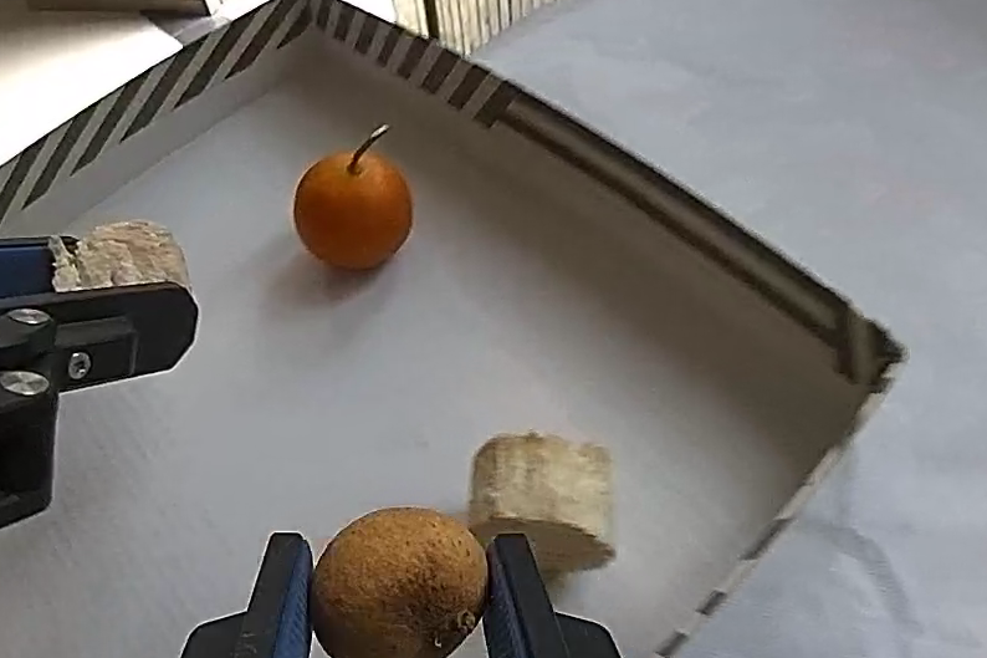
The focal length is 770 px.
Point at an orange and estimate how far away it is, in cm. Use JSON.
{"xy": [352, 203], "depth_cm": 19.1}
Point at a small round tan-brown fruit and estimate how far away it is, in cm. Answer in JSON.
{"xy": [400, 583], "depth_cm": 10.5}
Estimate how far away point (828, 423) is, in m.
0.158
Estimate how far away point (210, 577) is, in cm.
17.0
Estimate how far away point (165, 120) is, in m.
0.243
